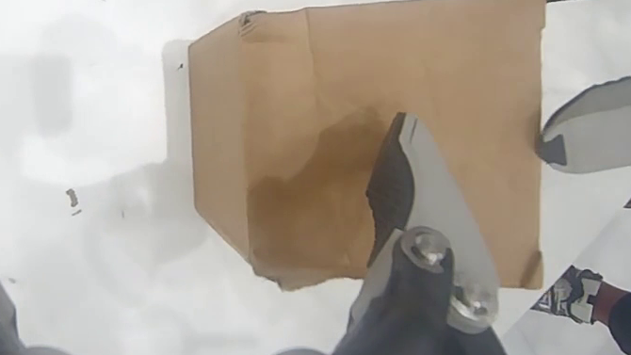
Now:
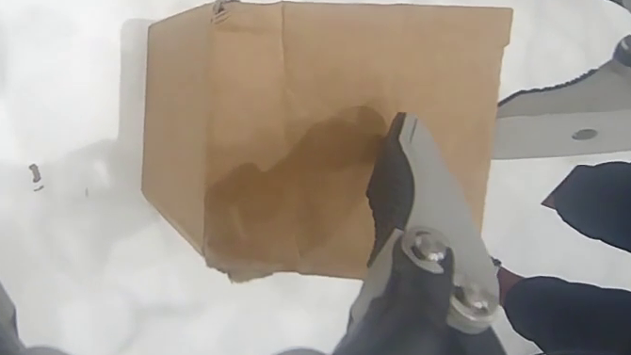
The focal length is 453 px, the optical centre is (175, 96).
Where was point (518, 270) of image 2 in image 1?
[622, 284]
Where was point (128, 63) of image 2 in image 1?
[166, 84]
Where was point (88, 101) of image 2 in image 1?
[130, 123]
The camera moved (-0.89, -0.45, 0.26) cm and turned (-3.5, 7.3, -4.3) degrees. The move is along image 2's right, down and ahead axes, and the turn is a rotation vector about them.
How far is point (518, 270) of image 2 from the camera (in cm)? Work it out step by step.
Same point in image 1: (622, 284)
Lens distortion: too large to triangulate
Estimated depth ≈ 126.3 cm
